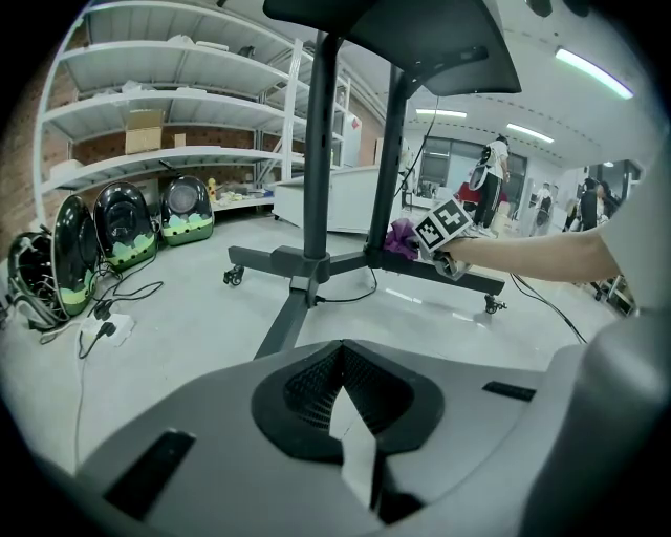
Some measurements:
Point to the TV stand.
317,190

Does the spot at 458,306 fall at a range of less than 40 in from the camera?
Yes

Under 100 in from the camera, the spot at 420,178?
No

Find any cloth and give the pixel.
401,238

